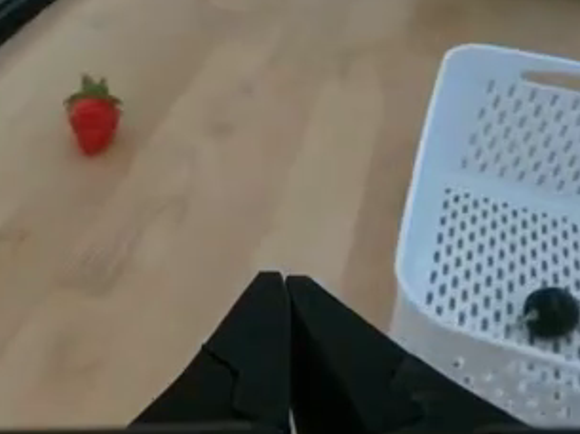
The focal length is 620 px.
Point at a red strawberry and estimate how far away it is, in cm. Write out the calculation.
Pixel: (92, 107)
Opposite edges: (86, 74), (101, 151)
Size in the image = sqrt((101 - 86)^2 + (151 - 74)^2) = 78 px
True size ≈ 4.7 cm
Distance from the camera = focal length * true size / size in the image = 620 * 4.7 / 78 = 37.4 cm
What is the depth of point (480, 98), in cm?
34.0
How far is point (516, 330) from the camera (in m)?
0.29
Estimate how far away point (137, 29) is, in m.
0.49
